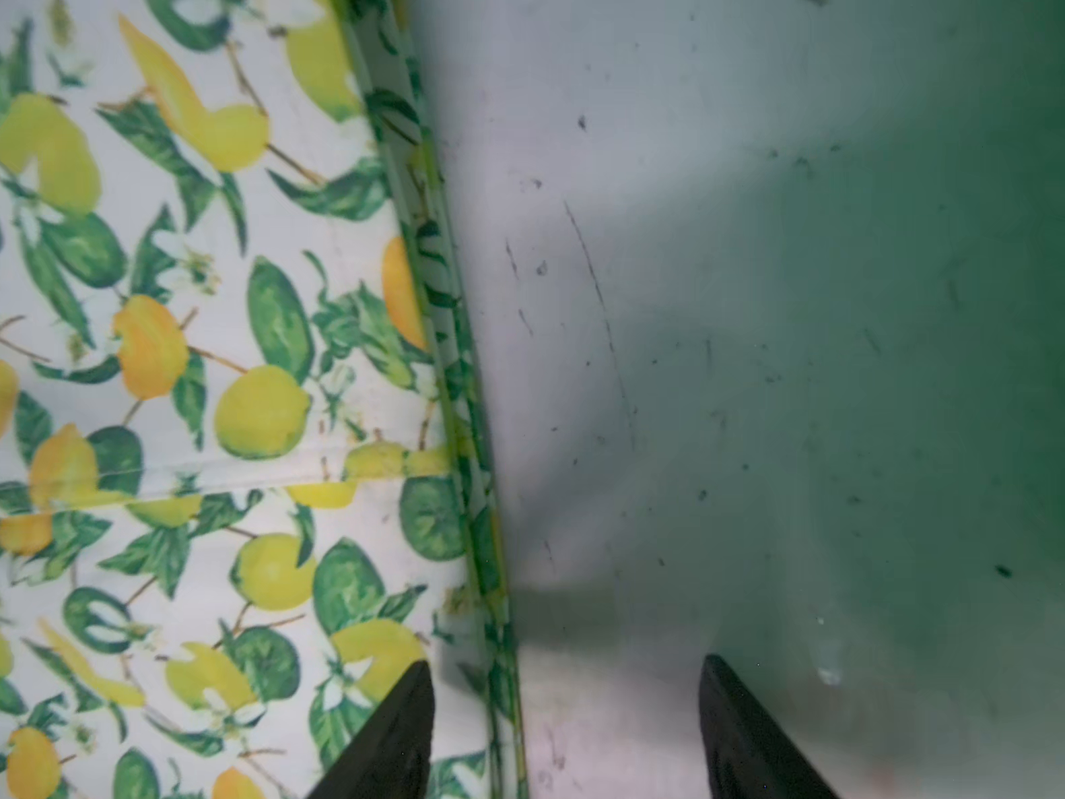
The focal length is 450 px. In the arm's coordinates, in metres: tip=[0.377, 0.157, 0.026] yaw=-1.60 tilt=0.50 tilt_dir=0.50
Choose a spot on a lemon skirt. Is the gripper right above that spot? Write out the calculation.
Lemon skirt: at (147, 349)
Going straight down, the gripper lands at: (565, 652)
Offset right in the picture ≈ -0.098 m
Offset up in the picture ≈ 0.066 m
Picture right, in the arm's axes = (cos(yaw), sin(yaw)) = (cos(-1.60), sin(-1.60)) = (-0.029, -1.000)
Picture up, in the arm's axes = (-sin(yaw), cos(yaw)) = (1.000, -0.029)
Move = offset right · picture right + offset up · picture up = -0.098 · (-0.029, -1.000) + 0.066 · (1.000, -0.029) = (0.069, 0.096) m
Goal = tip + move = (0.377, 0.157) + (0.069, 0.096) = (0.446, 0.253) m
Distance to move = √(0.069² + 0.096²) = 0.118 m
Lined up (within 0.02 m)? 0.118 ≥ 0.02, so no
